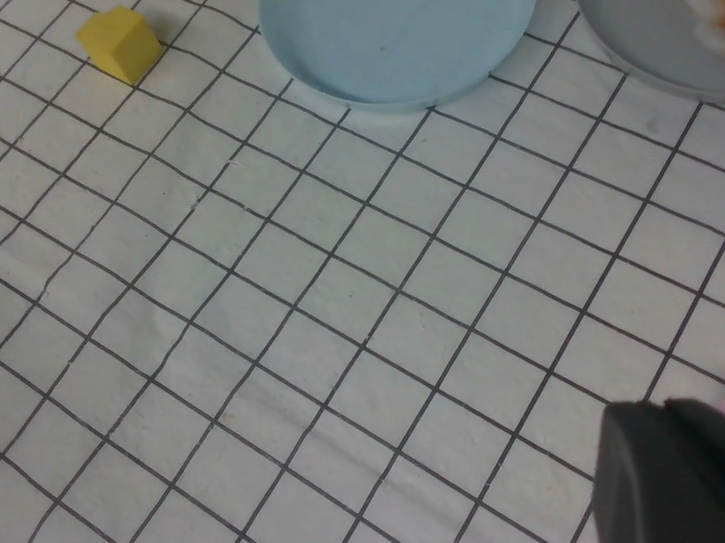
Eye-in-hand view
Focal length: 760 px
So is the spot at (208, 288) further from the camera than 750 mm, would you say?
no
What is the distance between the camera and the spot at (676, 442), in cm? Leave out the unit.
9.7
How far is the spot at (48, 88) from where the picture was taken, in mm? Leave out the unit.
553
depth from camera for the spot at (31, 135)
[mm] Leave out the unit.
536
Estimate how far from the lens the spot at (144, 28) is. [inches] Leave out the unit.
20.8
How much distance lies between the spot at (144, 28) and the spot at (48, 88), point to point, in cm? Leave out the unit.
8.8
